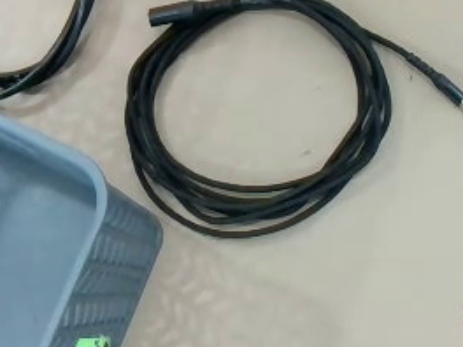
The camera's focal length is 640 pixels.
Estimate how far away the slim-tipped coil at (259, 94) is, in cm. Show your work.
Physical size ≈ 17.3 cm
Edge pixels: (135, 171), (365, 30)
Size in pixels = sqrt((365 - 135)^2 + (171 - 30)^2) = 270 px
Depth = focal length * physical size / size in pixels = 640 * 17.3 / 270 = 41.0 cm
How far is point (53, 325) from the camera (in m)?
0.263
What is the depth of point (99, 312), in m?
0.317
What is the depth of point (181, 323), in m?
0.382
